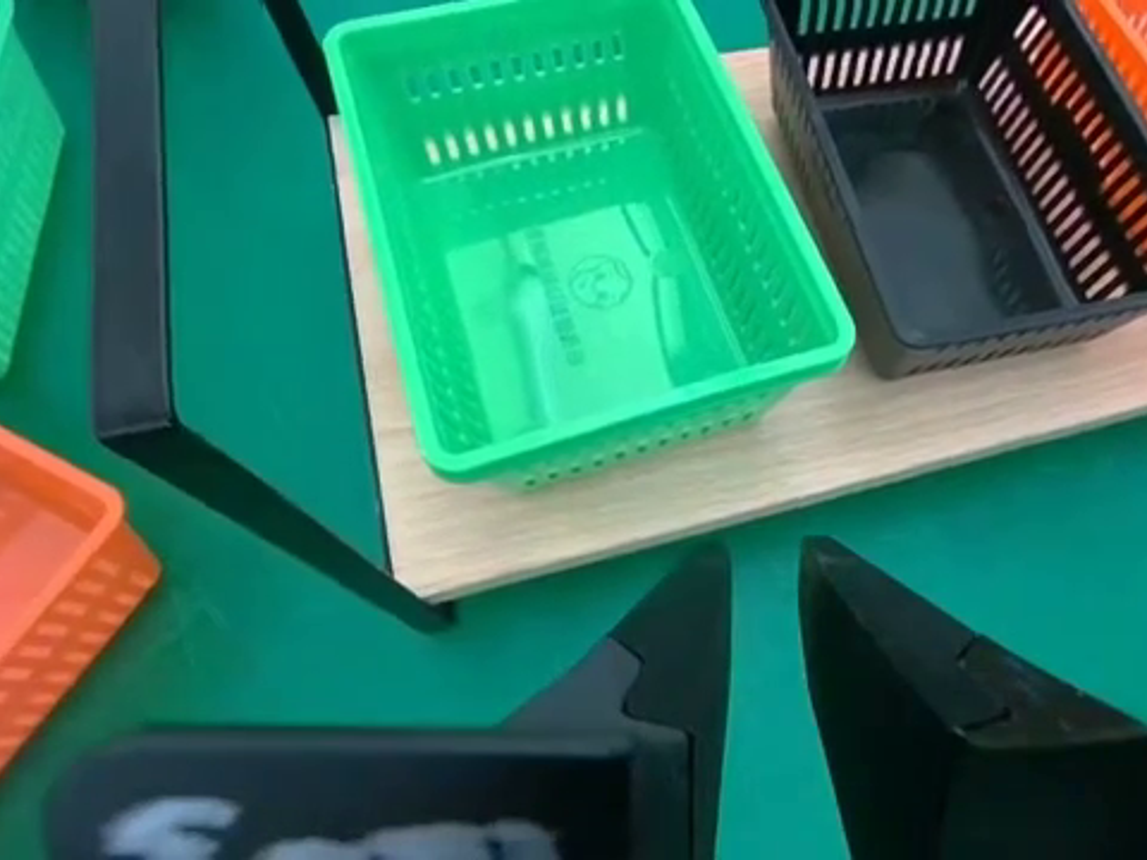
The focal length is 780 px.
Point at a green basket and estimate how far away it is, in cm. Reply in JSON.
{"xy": [617, 309], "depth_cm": 26.5}
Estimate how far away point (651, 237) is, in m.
0.28
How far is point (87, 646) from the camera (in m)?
0.24
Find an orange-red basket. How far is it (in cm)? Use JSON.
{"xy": [48, 533], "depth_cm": 26.8}
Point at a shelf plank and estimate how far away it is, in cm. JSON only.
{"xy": [861, 431], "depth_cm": 26.1}
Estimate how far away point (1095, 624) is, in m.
0.29
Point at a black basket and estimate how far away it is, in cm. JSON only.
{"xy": [1014, 228], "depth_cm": 29.6}
